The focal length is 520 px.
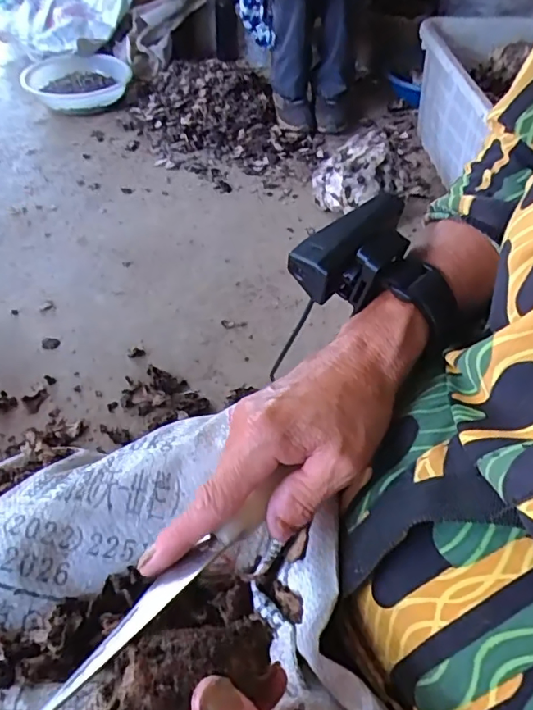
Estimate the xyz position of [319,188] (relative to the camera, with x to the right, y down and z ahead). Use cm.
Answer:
(12.5, -39.5, 123.4)

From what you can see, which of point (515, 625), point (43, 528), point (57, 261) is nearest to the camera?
point (515, 625)

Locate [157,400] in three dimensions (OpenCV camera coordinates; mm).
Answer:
(-178, 74, 848)

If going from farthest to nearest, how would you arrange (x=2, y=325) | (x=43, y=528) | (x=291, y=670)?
(x=2, y=325)
(x=43, y=528)
(x=291, y=670)

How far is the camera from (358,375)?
26.1 centimetres

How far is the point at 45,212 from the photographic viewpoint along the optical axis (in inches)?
48.75

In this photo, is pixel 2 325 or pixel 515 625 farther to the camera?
pixel 2 325

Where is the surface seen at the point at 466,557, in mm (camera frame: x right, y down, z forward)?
(85, 86, 221)

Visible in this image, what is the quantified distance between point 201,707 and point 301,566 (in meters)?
0.111

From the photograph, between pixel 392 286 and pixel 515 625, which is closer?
pixel 515 625

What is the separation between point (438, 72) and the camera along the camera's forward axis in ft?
4.145

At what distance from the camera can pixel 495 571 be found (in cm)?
21.3

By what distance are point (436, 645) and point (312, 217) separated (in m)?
1.120

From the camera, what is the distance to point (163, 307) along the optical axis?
1.029m

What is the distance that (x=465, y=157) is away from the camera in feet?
3.930

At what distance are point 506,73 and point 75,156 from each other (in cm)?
116.9

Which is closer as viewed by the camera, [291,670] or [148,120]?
[291,670]

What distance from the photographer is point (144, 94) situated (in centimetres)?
167.4

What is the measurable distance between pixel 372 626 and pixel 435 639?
40mm

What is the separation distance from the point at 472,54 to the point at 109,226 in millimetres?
1043

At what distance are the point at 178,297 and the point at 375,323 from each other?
80.5 cm

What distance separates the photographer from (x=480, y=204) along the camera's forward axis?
0.971 ft

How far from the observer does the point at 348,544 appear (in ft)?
0.906
